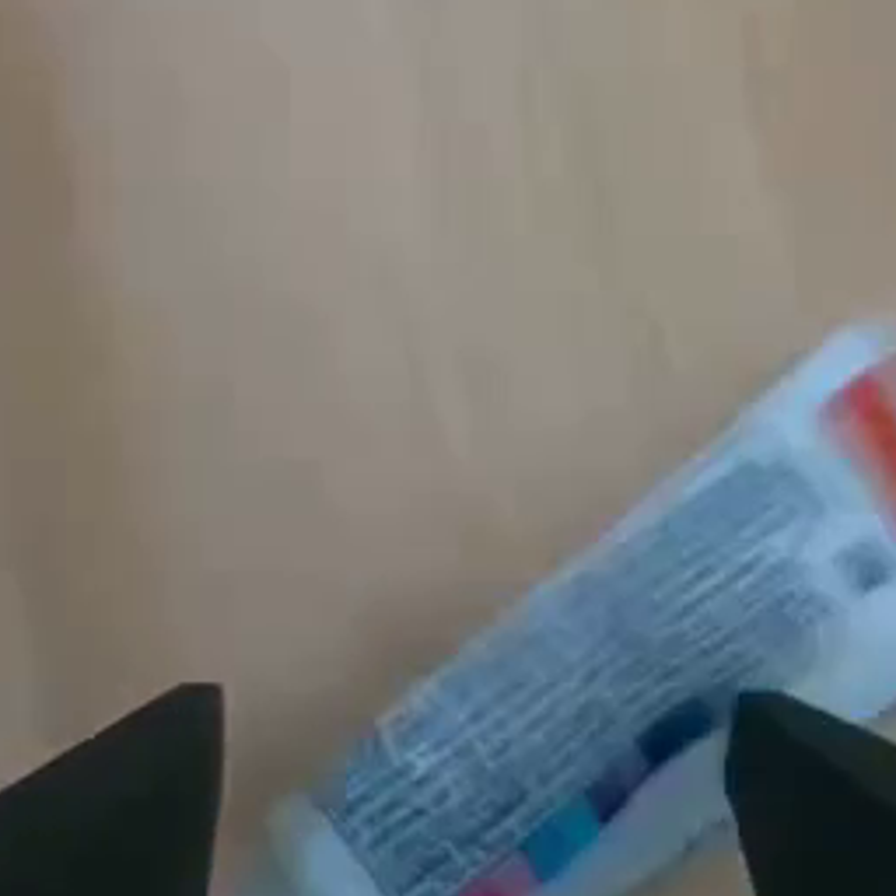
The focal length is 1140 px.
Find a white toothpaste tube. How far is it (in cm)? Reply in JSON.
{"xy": [810, 575], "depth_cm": 11.5}
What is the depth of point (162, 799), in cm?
8.5
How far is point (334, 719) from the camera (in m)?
0.120
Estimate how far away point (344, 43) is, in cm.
13.3
